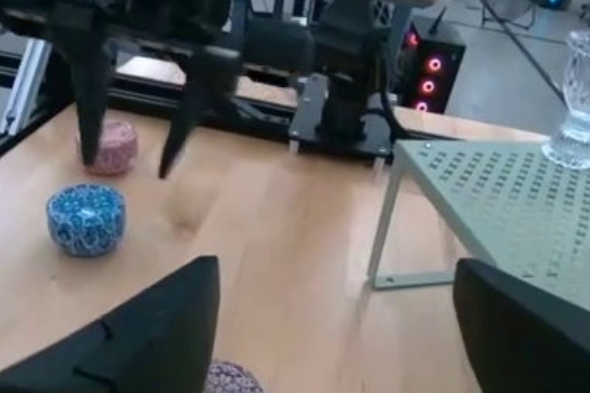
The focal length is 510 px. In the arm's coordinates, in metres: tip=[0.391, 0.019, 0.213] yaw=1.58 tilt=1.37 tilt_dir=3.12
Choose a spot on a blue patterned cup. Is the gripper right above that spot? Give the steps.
Blue patterned cup: pixel (87, 217)
Going straight down, the gripper lands: below the picture
Offset right in the picture ~ -0.155 m
Offset up in the picture ~ 0.251 m
Picture right, in the arm's axes = (cos(yaw), sin(yaw)) = (cos(1.58), sin(1.58)) = (-0.009, 1.000)
Picture up, in the arm's axes = (-sin(yaw), cos(yaw)) = (-1.000, -0.009)
Move = offset right * picture right + offset up * picture up = -0.155 * (-0.009, 1.000) + 0.251 * (-1.000, -0.009) = (-0.250, -0.157) m
Goal = tip + move = (0.391, 0.019) + (-0.250, -0.157) = (0.141, -0.138) m
Distance to move = sqrt((-0.250)**2 + (-0.157)**2) = 0.295 m
Lined up (within 0.02 m)? 0.295 >= 0.02, so no
